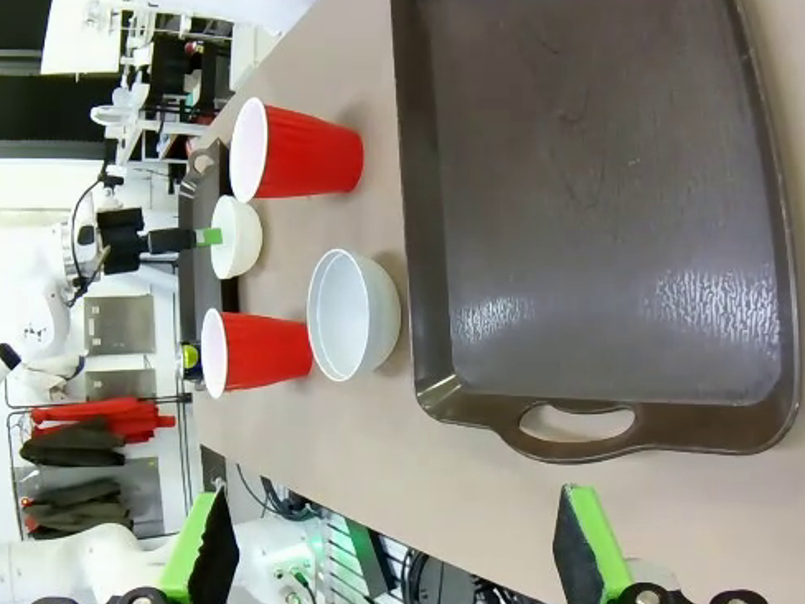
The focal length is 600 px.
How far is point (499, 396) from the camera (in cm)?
40.4
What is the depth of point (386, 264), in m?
0.520
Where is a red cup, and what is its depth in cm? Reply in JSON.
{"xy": [287, 155], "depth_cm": 49.9}
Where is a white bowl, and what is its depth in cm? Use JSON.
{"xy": [236, 218], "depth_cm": 74.7}
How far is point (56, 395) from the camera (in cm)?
370.6
